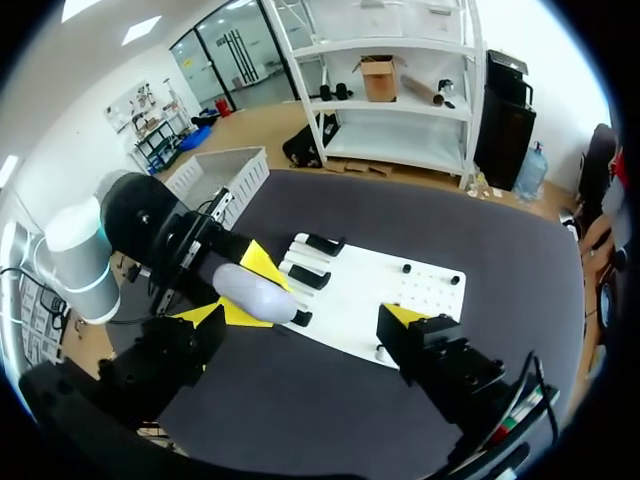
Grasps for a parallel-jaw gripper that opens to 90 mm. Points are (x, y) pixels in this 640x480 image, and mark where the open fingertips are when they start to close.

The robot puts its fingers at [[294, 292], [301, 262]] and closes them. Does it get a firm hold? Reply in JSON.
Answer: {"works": true}

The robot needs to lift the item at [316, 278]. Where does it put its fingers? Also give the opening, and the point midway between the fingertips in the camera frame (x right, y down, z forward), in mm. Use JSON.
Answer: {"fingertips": [[305, 293], [316, 269]], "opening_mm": 43, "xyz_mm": [6, 73, 315]}

